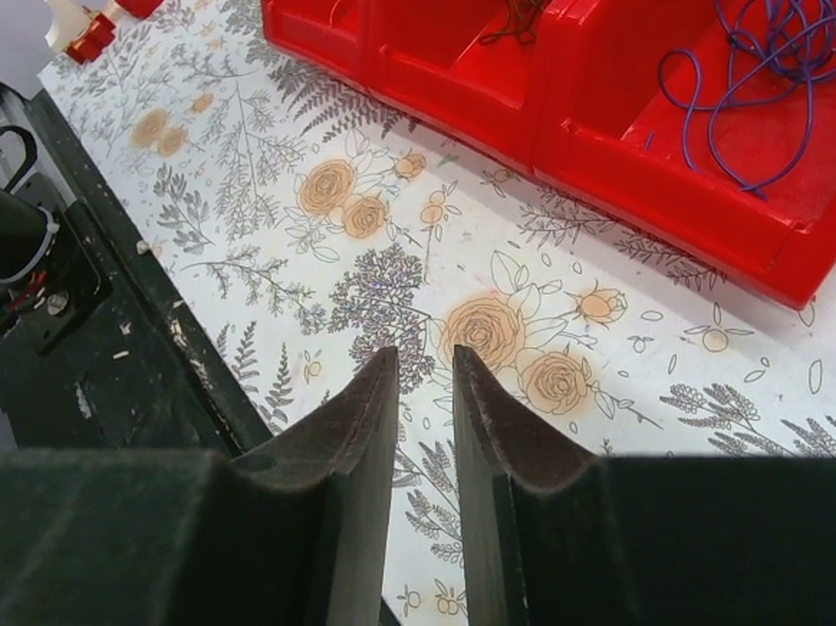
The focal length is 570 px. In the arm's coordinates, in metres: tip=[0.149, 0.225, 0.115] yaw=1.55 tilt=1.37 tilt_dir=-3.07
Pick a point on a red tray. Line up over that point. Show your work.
Red tray: at (565, 108)
Going straight down, the gripper lands at: (529, 440)
Gap right in the image ≈ 0.039 m
Gap up in the image ≈ 0.118 m
Image right, in the arm's axes = (cos(yaw), sin(yaw)) = (cos(1.55), sin(1.55)) = (0.021, 1.000)
Image up, in the arm's axes = (-sin(yaw), cos(yaw)) = (-1.000, 0.021)
Move = gap right × image right + gap up × image up = 0.039 × (0.021, 1.000) + 0.118 × (-1.000, 0.021) = (-0.117, 0.041) m
Goal = tip + move = (0.149, 0.225) + (-0.117, 0.041) = (0.032, 0.266) m
Length of the move = √((-0.117)² + 0.041²) = 0.124 m
Lined up before the move (within 0.02 m)? 0.124 ≥ 0.02, so no
